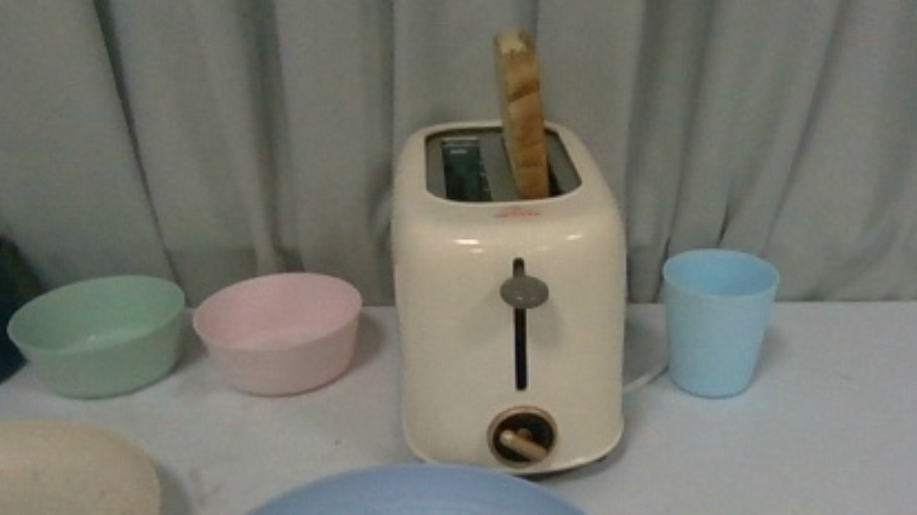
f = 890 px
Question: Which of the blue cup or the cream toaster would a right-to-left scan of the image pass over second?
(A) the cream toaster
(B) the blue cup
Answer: A

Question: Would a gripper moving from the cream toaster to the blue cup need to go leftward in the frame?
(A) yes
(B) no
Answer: B

